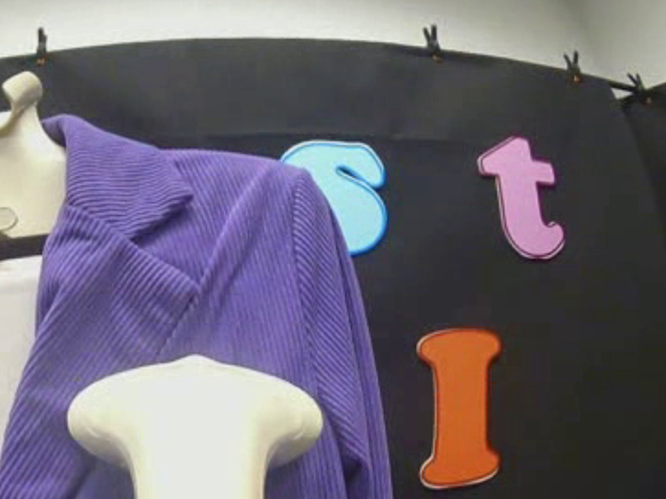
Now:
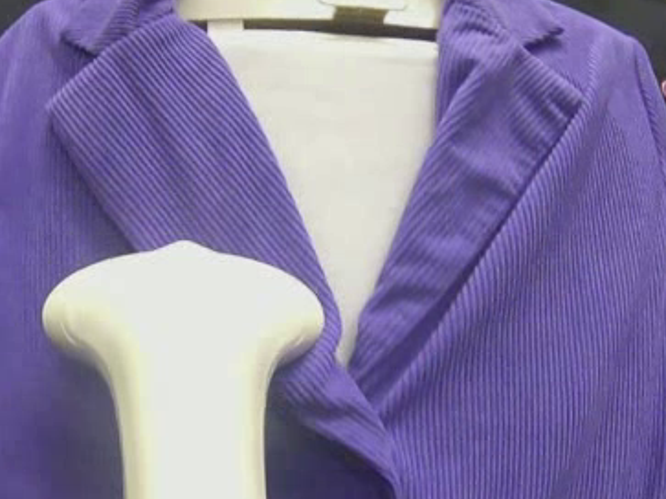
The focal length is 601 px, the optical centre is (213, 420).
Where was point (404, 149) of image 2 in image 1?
[4, 390]
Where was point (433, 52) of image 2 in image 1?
[38, 271]
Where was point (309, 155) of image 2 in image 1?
out of view
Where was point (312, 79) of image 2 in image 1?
out of view
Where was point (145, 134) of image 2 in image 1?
out of view
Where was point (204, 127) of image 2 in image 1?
out of view
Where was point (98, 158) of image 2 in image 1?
out of view
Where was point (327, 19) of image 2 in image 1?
out of view
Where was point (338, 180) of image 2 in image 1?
out of view
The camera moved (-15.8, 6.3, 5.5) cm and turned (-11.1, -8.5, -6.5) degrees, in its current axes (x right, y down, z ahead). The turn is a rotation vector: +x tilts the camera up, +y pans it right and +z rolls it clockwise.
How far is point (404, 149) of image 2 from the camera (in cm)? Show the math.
Same point in image 1: (4, 390)
Lens distortion: too large to triangulate
Depth ≈ 26.4 cm
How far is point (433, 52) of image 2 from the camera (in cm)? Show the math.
Same point in image 1: (38, 271)
Lens distortion: too large to triangulate
Depth ≈ 25.7 cm
